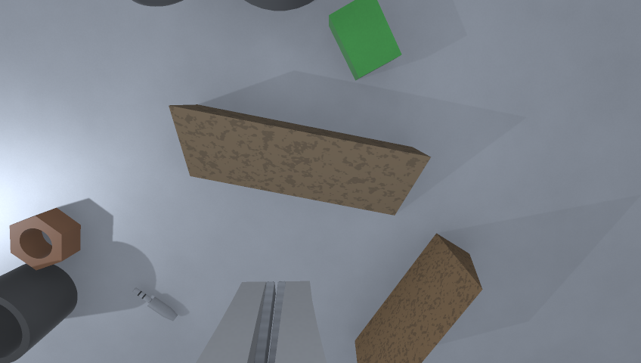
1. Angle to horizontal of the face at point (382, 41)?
0°.
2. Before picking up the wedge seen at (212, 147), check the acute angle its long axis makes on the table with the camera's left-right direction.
11°.
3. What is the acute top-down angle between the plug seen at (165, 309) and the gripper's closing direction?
40°.
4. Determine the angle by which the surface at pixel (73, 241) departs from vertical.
0°.
